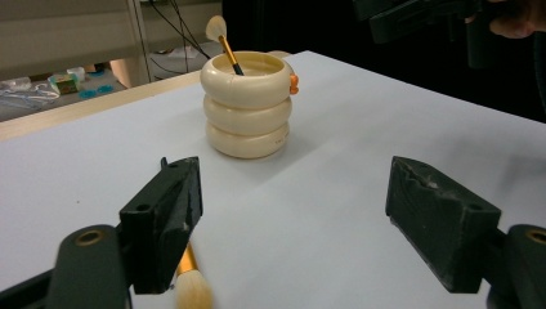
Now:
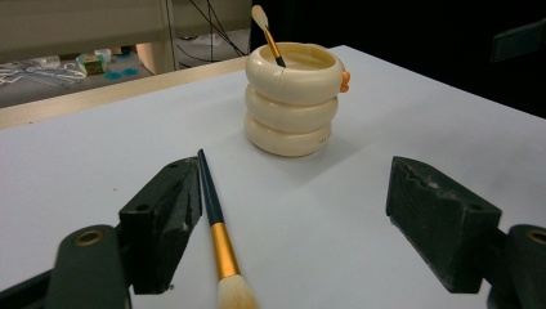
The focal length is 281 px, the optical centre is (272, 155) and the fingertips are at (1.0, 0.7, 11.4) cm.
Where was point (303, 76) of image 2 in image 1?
[252, 82]
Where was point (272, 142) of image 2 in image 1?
[231, 146]
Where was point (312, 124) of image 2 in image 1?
[267, 126]
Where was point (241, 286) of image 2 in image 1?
[197, 280]
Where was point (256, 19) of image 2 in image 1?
[210, 31]
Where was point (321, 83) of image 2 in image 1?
[270, 87]
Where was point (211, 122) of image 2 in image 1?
[176, 131]
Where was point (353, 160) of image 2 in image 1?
[311, 158]
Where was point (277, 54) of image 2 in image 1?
[234, 63]
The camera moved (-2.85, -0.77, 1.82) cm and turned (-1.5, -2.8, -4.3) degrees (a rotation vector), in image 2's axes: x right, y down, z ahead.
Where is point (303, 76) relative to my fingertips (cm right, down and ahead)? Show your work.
Match in image 1: (252, 82)
Lens distortion: small
Corrected for the turn = (252, 82) rotated by (1.5, 2.8, 4.3) degrees = (271, 73)
Shift in x = 271 - 303 = -32 px
Pixels from centre = 271 - 272 = -1 px
Depth = (focal length · move right - pixels from centre · move ahead) / shift = (281 · (-2.85) - (-1) · 1.82) / (-32) = (-800.85 - (-1.82)) / (-32) = -799.03 / (-32) = 25.0 cm
Right of the camera = (x - centre x) · depth / focal length = (303 - 272) · 25.0 / 281 = 2.8 cm
Down from the camera = (y - centre y) · depth / focal length = (76 - 155) · 25.0 / 281 = -7.0 cm
Offset = (right, down, depth) - fingertips = (2.8, -7.0, 25.0) - (1.0, 0.7, 11.4) = (1.8, -7.7, 13.6) cm
If I closed now, would that point be between the fingertips? no
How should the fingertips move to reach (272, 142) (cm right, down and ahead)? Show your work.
Match in image 1: (231, 146)
Lens distortion: small
Corrected for the turn = (231, 146) rotated by (1.5, 2.8, 4.3) degrees = (246, 136)
Shift in x = 246 - 272 = -26 px
Pixels from centre = 246 - 272 = -26 px
Depth = (focal length · move right - pixels from centre · move ahead) / shift = (281 · (-2.85) - (-26) · 1.82) / (-26) = (-800.85 - (-47.32)) / (-26) = -753.53 / (-26) = 29.0 cm
Right of the camera = (x - centre x) · depth / focal length = (272 - 272) · 29.0 / 281 = 0.0 cm
Down from the camera = (y - centre y) · depth / focal length = (142 - 155) · 29.0 / 281 = -1.3 cm
Offset = (right, down, depth) - fingertips = (0.0, -1.3, 29.0) - (1.0, 0.7, 11.4) = (-1.0, -2.0, 17.6) cm
If I closed now, would that point be between the fingertips? no
